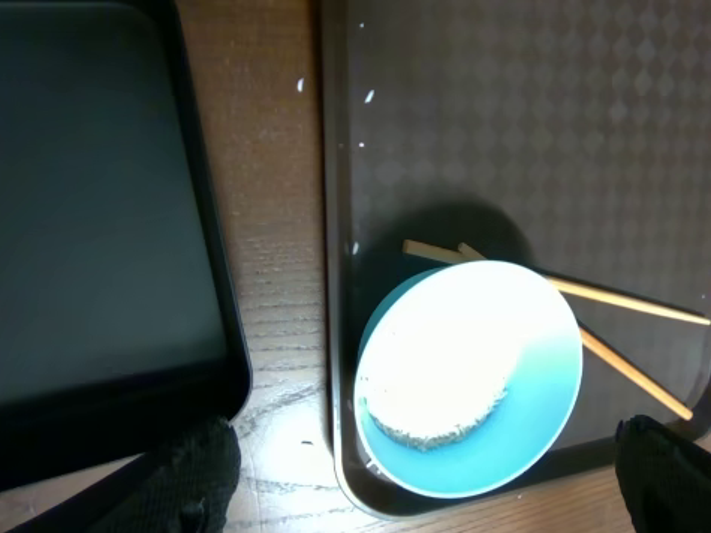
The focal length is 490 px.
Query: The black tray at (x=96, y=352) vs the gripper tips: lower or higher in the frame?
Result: higher
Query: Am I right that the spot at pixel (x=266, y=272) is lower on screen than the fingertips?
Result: no
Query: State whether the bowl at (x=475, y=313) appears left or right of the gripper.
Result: right
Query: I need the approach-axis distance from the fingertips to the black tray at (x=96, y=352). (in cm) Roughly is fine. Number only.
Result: 11
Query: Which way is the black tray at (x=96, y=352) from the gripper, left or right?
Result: left
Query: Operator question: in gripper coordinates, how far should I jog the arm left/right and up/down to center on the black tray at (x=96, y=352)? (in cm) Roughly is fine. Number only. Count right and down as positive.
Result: -15, 6
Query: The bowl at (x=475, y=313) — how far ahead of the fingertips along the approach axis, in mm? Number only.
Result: 163
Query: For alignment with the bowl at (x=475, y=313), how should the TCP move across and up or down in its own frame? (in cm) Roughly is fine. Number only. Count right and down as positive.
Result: 3, 7
